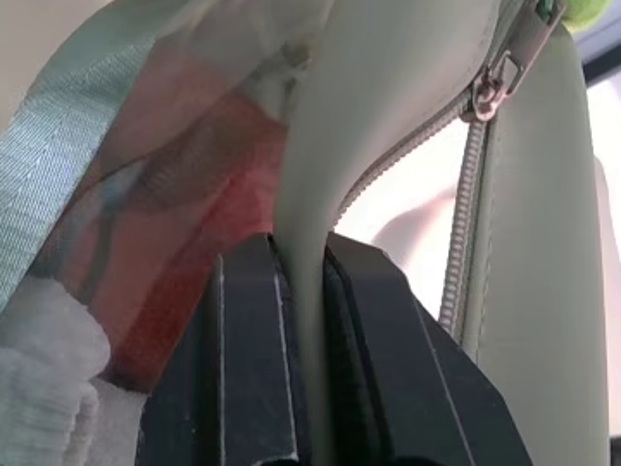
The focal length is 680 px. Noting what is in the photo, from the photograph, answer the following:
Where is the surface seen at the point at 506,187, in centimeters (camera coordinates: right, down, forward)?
(3.4, -0.8, 12.4)

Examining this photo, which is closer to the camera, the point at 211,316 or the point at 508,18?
the point at 211,316

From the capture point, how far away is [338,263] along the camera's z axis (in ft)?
0.262

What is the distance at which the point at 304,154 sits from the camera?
90mm

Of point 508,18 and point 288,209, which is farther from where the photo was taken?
point 508,18

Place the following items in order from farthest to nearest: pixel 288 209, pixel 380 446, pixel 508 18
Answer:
pixel 508 18, pixel 288 209, pixel 380 446

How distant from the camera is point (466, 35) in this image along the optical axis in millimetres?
128

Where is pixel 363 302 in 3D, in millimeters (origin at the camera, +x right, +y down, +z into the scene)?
(5, 7, 74)

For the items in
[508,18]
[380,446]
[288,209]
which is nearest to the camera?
[380,446]

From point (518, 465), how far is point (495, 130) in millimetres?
81

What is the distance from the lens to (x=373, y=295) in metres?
0.075

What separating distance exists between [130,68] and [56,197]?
3.4 cm

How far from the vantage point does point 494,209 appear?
4.77 inches

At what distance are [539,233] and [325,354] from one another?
0.059m

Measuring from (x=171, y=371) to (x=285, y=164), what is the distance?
1.38 inches

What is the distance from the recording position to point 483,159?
12.8cm

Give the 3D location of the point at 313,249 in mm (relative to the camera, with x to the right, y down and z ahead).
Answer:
(0, 2, 82)

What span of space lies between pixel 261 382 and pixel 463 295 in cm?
5.5

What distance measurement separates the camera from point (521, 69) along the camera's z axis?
138mm

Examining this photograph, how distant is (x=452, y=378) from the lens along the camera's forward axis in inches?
2.67

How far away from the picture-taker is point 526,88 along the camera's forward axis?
138 millimetres
